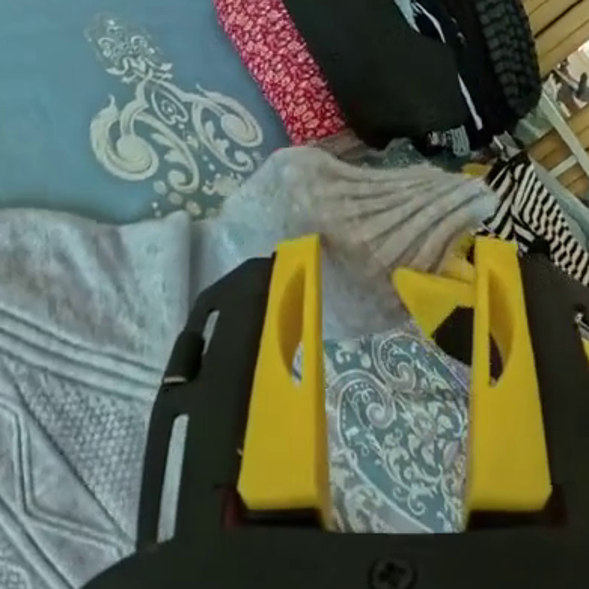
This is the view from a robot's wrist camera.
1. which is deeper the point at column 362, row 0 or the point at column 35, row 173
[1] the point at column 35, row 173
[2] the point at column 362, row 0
[2] the point at column 362, row 0
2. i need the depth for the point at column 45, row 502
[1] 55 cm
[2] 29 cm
[2] 29 cm
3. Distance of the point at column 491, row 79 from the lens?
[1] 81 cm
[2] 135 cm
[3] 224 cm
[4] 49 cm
[1] 81 cm
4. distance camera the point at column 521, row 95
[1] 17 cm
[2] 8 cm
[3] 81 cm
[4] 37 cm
[3] 81 cm
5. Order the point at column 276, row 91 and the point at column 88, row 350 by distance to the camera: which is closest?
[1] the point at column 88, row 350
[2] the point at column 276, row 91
[1] the point at column 88, row 350
